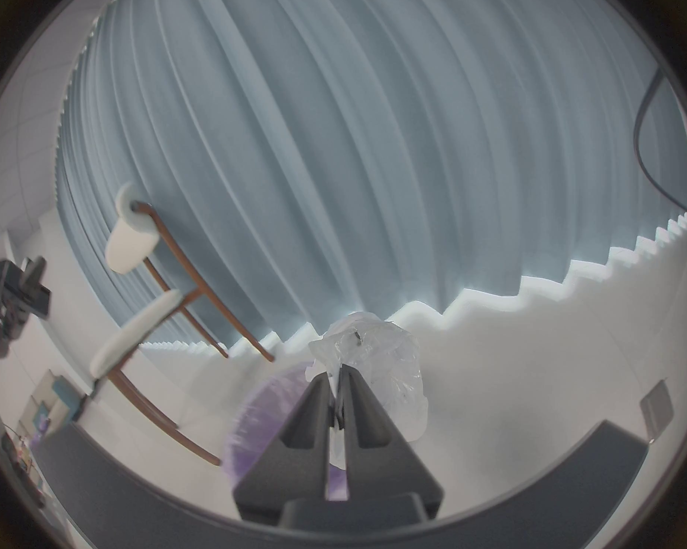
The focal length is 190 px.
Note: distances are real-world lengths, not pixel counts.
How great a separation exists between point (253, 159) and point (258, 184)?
7.4 cm

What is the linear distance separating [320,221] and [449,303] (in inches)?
18.01

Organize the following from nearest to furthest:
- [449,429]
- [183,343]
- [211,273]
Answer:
[449,429]
[211,273]
[183,343]

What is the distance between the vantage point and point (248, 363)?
2.596 ft

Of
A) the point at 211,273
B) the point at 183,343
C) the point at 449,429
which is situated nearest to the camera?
the point at 449,429

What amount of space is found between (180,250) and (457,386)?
904 mm

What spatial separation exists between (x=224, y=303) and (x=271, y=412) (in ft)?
1.98

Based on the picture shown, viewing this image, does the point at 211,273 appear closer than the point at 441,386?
No

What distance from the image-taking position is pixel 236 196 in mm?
466

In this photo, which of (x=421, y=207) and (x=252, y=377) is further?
(x=252, y=377)

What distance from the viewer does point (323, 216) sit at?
451mm

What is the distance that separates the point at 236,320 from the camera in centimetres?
66.0

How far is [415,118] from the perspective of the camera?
1.101ft

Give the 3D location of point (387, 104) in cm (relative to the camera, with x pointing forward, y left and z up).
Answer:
(30.6, -9.0, 34.1)

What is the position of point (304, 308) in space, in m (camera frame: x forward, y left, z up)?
(0.646, 0.132, -0.117)

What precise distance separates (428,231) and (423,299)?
263mm

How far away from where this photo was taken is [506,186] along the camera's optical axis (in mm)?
330

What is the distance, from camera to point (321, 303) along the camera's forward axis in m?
0.67

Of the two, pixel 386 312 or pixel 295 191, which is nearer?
pixel 295 191

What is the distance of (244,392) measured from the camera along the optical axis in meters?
0.63

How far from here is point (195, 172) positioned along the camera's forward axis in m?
0.49

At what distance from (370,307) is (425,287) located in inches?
7.08

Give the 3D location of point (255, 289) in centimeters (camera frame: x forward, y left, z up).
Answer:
(67.5, 32.8, -5.6)
